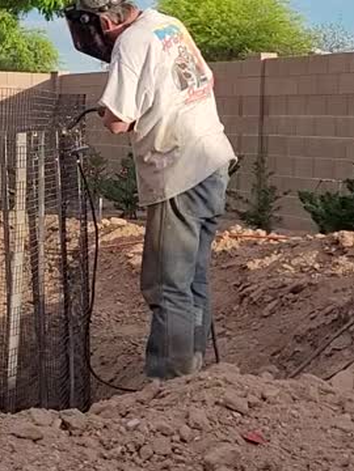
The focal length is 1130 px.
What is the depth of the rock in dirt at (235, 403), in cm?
387.0
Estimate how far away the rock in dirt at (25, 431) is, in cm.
369.7
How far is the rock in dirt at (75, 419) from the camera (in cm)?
382.2
